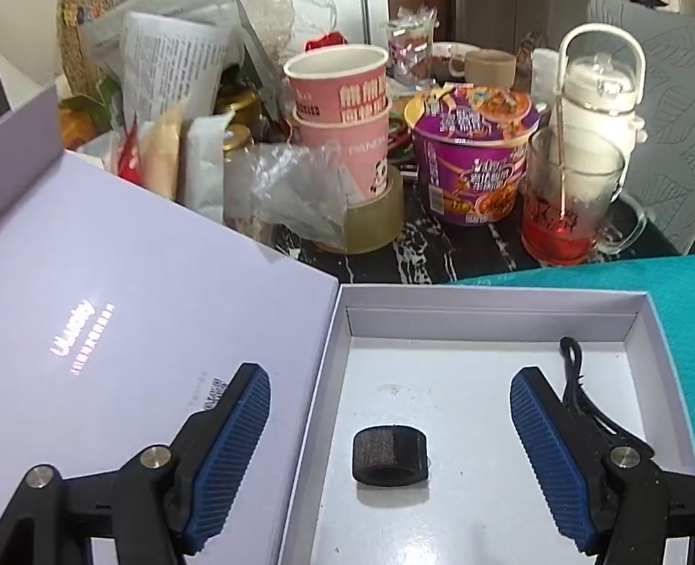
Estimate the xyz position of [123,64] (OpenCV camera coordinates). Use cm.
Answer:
(-25.2, -23.2, 38.0)

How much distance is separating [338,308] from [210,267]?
0.087 metres

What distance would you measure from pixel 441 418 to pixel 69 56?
20.25 inches

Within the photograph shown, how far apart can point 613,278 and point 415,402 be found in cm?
20.8

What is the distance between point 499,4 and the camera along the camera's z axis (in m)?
2.474

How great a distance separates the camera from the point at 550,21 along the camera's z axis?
6.110ft

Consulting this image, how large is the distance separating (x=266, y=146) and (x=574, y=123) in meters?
0.295

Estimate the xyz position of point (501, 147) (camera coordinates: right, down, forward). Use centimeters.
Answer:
(13.4, -11.8, 34.4)

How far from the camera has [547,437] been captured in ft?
0.279

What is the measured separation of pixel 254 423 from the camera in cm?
10.5

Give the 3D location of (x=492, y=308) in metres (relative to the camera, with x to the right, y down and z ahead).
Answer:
(0.098, 0.018, 0.279)

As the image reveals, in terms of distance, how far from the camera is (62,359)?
0.177 metres

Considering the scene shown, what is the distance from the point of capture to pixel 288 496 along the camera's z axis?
7.53 inches

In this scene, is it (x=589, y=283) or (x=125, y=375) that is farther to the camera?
(x=589, y=283)

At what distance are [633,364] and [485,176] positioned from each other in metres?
0.211

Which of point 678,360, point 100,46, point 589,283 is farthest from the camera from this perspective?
point 100,46

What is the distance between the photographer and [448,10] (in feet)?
10.263

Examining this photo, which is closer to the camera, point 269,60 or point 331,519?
point 331,519

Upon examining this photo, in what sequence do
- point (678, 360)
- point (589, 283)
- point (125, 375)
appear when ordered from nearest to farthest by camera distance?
point (125, 375) → point (678, 360) → point (589, 283)

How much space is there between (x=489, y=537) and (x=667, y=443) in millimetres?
123

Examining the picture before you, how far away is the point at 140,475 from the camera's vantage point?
2.85 inches

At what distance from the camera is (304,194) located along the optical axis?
29.4 cm
